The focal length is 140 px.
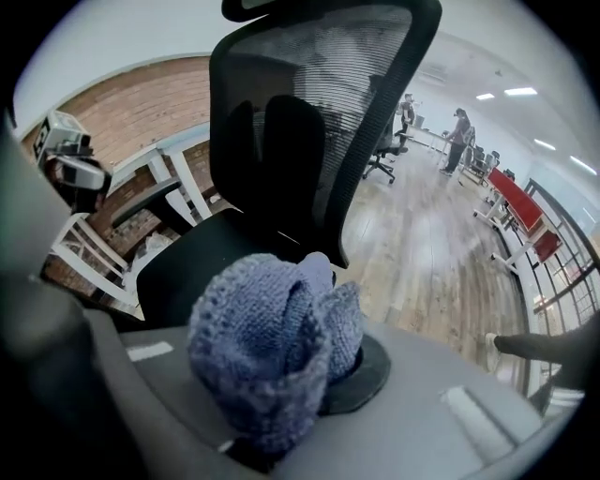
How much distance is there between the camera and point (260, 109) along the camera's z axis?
21.1 cm

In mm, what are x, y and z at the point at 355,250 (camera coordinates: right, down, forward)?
(384, 85, 961)

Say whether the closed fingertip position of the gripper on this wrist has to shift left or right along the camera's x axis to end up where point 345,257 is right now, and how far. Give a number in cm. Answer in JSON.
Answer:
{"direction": "right", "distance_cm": 9.9}

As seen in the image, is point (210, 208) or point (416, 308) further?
point (210, 208)

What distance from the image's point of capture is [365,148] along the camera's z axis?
158mm

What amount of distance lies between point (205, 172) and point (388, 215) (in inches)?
75.24

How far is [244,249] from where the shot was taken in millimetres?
391

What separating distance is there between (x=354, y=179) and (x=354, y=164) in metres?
0.02

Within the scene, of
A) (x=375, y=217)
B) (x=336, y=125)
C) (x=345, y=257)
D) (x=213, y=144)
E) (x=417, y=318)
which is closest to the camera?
(x=336, y=125)

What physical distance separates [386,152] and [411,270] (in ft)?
4.45

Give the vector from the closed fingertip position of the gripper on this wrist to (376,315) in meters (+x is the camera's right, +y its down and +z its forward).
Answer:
(0.422, 0.371, 0.568)

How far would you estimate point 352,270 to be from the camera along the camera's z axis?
2.824 feet

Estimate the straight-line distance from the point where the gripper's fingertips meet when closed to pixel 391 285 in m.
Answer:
0.92

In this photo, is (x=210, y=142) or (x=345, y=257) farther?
(x=210, y=142)

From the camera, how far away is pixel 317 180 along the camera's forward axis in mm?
221

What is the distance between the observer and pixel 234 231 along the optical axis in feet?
1.44

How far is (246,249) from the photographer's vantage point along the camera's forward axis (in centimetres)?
39.1

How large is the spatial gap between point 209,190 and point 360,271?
5.523ft

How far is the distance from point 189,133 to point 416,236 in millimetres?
1694

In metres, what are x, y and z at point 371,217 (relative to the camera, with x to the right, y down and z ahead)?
(0.636, -0.196, 1.197)

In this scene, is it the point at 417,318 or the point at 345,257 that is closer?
the point at 345,257

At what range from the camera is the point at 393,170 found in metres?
1.97

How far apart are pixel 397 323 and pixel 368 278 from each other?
0.32 m

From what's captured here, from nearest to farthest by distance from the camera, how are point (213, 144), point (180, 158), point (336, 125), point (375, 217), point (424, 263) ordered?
point (336, 125) < point (213, 144) < point (180, 158) < point (424, 263) < point (375, 217)

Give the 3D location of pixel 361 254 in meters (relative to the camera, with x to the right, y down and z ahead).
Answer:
(0.418, 0.110, 0.939)

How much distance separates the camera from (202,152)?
1.13 meters

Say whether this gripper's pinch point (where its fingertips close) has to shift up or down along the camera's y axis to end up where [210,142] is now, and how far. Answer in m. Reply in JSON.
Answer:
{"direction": "up", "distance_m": 0.335}
